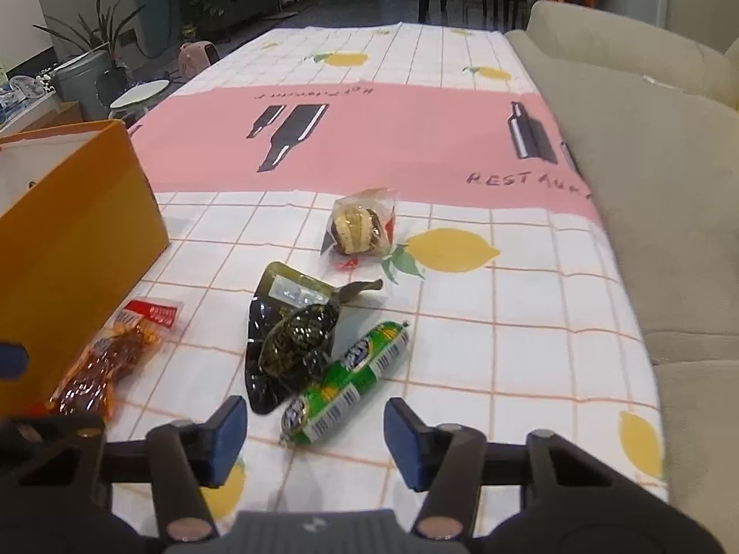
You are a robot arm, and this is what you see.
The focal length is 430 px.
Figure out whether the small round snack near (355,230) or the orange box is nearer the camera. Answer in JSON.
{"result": "orange box"}
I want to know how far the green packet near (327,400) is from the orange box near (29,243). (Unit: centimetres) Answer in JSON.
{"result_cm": 18.9}
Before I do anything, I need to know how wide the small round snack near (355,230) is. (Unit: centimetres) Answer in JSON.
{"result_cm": 3.3}
